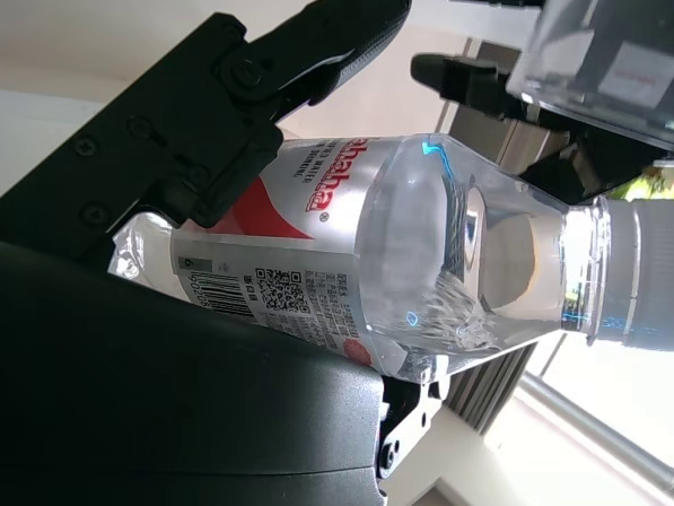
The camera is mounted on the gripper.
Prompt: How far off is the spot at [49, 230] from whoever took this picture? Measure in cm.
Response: about 7cm

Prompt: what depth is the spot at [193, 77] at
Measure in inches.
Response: about 3in

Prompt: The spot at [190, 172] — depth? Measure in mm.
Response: about 78mm

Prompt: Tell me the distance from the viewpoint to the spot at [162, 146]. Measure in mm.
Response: about 76mm

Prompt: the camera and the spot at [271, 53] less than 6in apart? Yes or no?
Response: yes

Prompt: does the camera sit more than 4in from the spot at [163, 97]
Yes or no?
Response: no

